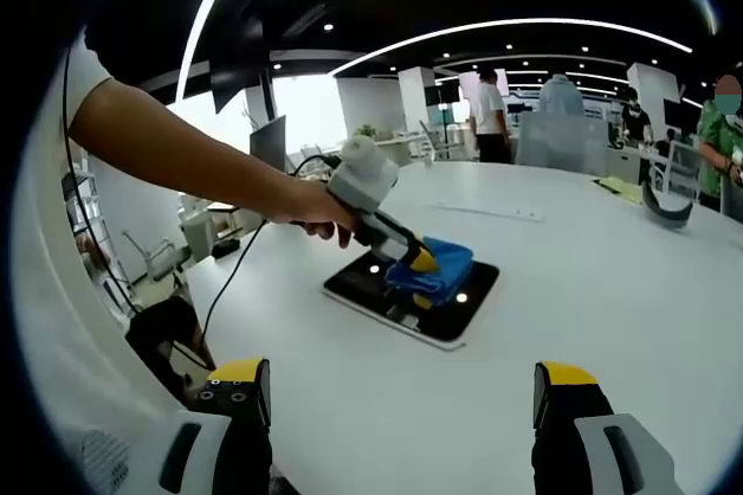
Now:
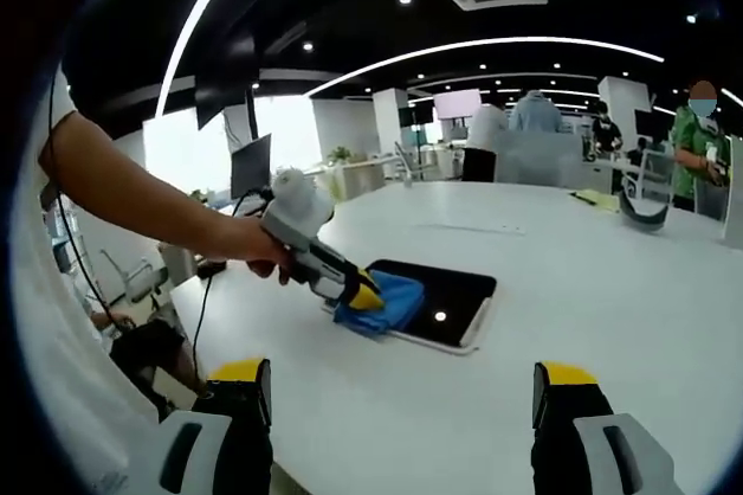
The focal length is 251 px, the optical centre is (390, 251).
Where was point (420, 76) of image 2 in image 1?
[446, 55]
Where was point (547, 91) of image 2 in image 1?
[575, 74]
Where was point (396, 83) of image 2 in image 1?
[422, 62]
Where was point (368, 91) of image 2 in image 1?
[393, 70]
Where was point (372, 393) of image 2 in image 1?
[356, 382]
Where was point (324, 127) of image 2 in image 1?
[349, 105]
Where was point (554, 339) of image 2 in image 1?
[556, 342]
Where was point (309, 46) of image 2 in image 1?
[330, 27]
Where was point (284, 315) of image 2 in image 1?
[287, 297]
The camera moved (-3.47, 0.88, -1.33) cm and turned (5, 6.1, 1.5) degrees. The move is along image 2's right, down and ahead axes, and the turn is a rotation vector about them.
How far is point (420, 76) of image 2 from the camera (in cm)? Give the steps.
Same point in image 1: (446, 55)
Lens distortion: too large to triangulate
Depth: about 484.1 cm
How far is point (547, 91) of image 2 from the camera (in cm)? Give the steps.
Same point in image 1: (575, 74)
Lens distortion: too large to triangulate
Depth: about 456.4 cm
